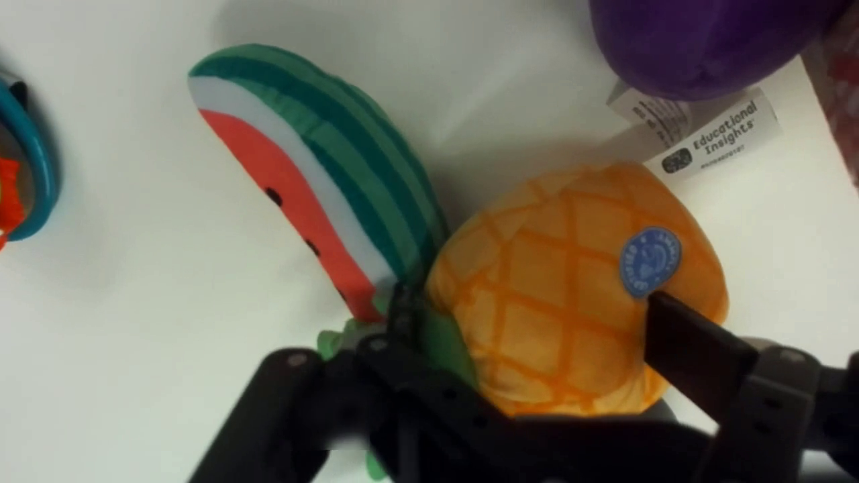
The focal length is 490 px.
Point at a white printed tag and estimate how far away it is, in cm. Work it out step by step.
Position in the image: (743, 126)
Endpoints: (702, 126), (725, 160)
Size in the image = sqrt((725 - 702)^2 + (160 - 126)^2) = 41 px
Physical size ≈ 1.5 cm
Depth = focal length * physical size / size in the image = 490 * 1.5 / 41 = 17.9 cm
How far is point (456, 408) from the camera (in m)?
0.09
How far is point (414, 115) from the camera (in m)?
0.19
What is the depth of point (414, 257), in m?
0.16
